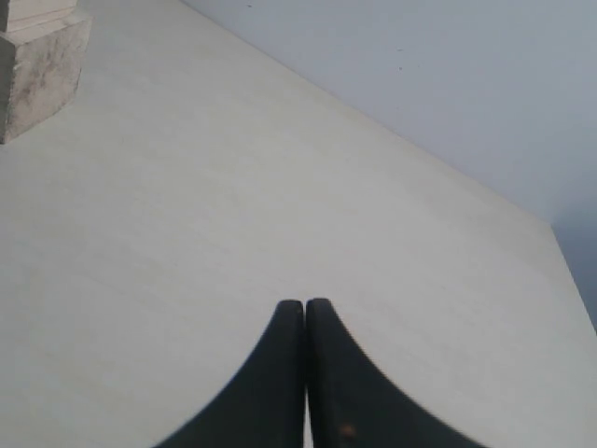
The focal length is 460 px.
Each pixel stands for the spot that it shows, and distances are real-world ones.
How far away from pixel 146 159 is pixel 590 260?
695 millimetres

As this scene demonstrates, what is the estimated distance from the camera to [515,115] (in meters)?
0.61

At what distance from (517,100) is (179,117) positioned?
16.79 inches

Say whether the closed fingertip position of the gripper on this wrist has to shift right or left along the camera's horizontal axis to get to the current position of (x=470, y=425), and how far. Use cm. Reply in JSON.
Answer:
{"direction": "right", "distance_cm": 13.0}

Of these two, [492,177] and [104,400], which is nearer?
[104,400]

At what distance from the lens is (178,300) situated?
29.9 cm

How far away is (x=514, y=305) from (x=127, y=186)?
0.41 metres

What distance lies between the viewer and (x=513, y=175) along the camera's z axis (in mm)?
664

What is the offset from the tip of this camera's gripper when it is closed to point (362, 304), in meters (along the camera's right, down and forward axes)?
(0.052, 0.048, 0.261)

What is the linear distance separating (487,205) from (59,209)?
0.54 meters

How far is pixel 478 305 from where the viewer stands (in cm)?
46.5

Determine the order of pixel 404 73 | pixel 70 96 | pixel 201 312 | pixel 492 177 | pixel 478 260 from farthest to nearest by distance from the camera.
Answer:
pixel 492 177
pixel 404 73
pixel 478 260
pixel 70 96
pixel 201 312

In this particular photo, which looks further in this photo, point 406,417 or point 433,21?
point 433,21

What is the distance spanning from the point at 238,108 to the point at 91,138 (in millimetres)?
175

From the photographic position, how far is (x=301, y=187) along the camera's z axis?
1.491ft

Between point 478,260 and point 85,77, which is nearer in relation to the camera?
point 85,77

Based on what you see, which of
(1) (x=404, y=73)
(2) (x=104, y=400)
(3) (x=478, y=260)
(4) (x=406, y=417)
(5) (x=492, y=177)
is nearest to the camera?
(4) (x=406, y=417)

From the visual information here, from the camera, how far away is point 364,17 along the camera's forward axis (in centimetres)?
56.4

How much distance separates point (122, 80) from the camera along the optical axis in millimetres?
428

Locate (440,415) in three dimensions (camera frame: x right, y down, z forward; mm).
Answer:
(106, 154, 342)

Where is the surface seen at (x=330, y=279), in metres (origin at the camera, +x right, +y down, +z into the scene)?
(0.028, 0.061, 0.383)

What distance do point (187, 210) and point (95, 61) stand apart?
185mm

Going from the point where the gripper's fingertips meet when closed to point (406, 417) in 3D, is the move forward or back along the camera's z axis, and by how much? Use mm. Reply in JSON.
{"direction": "back", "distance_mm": 53}

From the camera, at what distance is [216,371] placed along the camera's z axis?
0.28 meters

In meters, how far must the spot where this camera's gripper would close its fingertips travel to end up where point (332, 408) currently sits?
0.05

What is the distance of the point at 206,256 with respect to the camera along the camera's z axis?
0.34m

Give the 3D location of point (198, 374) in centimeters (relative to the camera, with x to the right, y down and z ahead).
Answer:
(-5.8, 9.9, 27.2)
